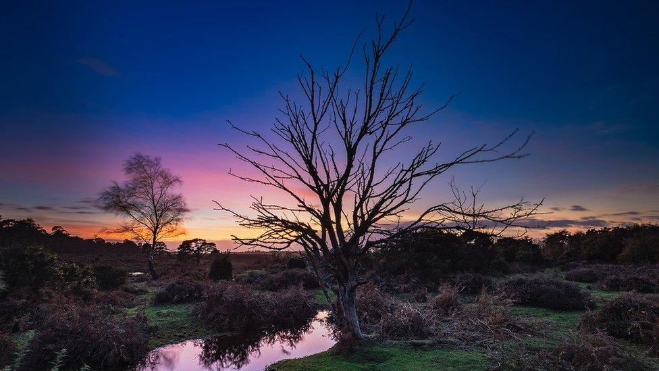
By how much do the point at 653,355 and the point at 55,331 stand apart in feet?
39.2

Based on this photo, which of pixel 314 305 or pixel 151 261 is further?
pixel 151 261

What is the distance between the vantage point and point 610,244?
22969 millimetres

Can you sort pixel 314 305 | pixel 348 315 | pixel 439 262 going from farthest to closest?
pixel 439 262 → pixel 314 305 → pixel 348 315

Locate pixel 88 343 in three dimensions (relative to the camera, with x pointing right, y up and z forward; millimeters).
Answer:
(-5050, -3315, 6895)

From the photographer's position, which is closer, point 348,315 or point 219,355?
point 348,315

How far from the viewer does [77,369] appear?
6.39m

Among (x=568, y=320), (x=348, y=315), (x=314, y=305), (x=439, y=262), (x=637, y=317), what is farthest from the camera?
(x=439, y=262)

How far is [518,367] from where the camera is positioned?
5.36 metres

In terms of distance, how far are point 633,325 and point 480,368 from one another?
4.31m

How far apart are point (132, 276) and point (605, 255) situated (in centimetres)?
3555

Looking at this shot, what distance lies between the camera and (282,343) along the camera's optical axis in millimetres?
8586

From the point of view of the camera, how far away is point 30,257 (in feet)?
34.1

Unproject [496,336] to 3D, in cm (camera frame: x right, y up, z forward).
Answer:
(362, -326, 712)

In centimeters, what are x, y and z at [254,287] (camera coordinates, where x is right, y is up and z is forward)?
(-385, -522, 1681)

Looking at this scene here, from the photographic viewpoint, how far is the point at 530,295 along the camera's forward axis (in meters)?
11.2

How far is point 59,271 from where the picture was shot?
12.0 meters

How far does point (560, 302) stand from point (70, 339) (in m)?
13.1

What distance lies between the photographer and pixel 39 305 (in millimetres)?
9172

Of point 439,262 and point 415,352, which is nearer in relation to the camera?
point 415,352

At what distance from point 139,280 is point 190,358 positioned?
68.7 feet

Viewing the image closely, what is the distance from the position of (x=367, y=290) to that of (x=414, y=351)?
4.25 meters

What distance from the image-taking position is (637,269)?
1580cm
